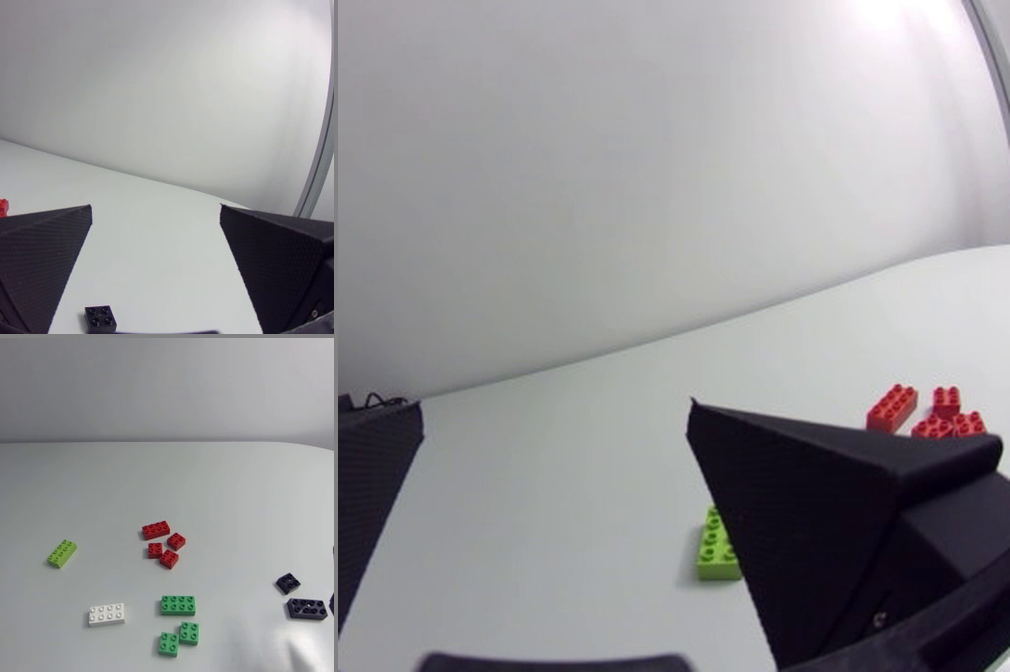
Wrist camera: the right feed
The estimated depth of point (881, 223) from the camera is 89.3 cm.
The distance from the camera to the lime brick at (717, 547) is 27.2 cm.
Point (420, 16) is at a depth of 52.5 cm.
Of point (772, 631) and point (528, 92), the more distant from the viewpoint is point (528, 92).
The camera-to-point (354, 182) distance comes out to 58.4 cm.
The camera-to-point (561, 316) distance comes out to 76.2 cm.
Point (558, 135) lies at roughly 67.1 cm from the camera.
